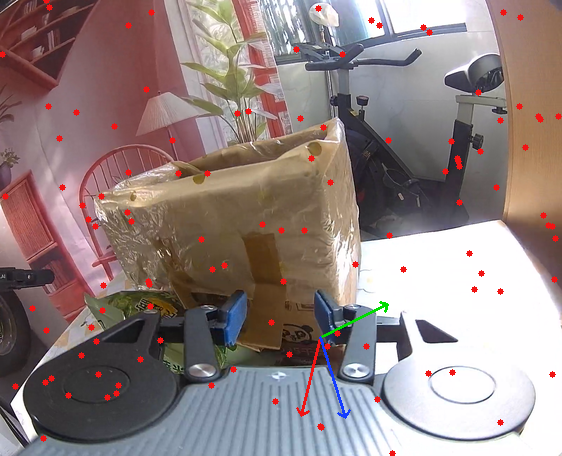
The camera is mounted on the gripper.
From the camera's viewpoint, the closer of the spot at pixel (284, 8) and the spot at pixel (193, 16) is the spot at pixel (193, 16).
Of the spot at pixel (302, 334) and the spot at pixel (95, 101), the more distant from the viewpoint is the spot at pixel (95, 101).
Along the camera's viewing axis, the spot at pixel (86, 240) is 30.3 inches out.
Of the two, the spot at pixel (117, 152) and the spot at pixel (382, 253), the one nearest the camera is the spot at pixel (382, 253).
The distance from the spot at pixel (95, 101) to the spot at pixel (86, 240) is 19.4 inches.
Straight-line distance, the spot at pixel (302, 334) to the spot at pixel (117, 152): 33.3 inches.
